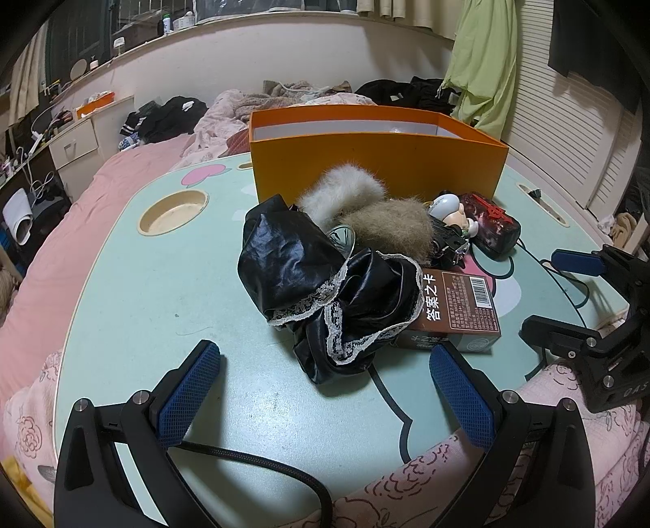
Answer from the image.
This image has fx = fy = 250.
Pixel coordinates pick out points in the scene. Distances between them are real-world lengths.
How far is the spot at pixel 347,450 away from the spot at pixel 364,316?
5.9cm
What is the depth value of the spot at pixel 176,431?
6.1cm
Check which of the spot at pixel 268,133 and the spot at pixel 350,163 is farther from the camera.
the spot at pixel 268,133
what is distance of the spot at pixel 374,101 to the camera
98.4cm
